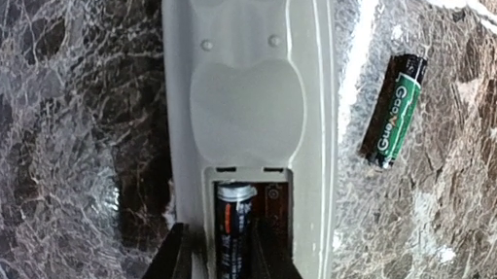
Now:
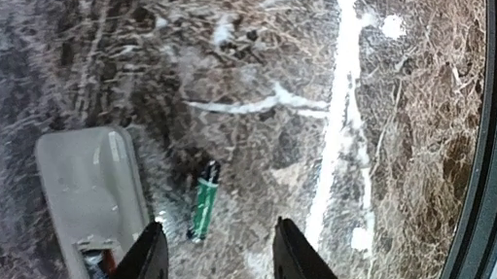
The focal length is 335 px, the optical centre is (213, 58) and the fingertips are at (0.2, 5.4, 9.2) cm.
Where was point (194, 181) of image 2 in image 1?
[387, 82]
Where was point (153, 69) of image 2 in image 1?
out of view
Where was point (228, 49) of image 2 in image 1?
out of view
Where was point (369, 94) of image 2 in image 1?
out of view
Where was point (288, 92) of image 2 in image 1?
out of view
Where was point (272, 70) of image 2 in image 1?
out of view
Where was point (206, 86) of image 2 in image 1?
out of view
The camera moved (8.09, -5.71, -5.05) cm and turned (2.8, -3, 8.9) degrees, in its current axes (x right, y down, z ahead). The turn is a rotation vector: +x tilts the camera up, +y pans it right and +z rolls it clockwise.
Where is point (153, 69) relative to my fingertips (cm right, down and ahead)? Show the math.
Match in image 1: out of view, so can't triangulate
Depth ≈ 16.3 cm
Right of the camera = (x - centre x) * depth / focal length = (153 - 213) * 16.3 / 335 = -2.9 cm
Down from the camera = (y - centre y) * depth / focal length = (69 - 58) * 16.3 / 335 = 0.5 cm
From the fingertips = (right, down, depth) - fingertips = (-2.9, 0.5, 16.3) - (0.2, 5.4, 9.2) = (-3.1, -4.9, 7.1) cm
Between the fingers? no
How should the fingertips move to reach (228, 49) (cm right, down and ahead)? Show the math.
Match in image 1: out of view, so can't triangulate
Depth ≈ 16.4 cm
Right of the camera = (x - centre x) * depth / focal length = (228 - 213) * 16.4 / 335 = 0.7 cm
Down from the camera = (y - centre y) * depth / focal length = (49 - 58) * 16.4 / 335 = -0.4 cm
From the fingertips = (right, down, depth) - fingertips = (0.7, -0.4, 16.4) - (0.2, 5.4, 9.2) = (0.5, -5.8, 7.2) cm
Between the fingers? no
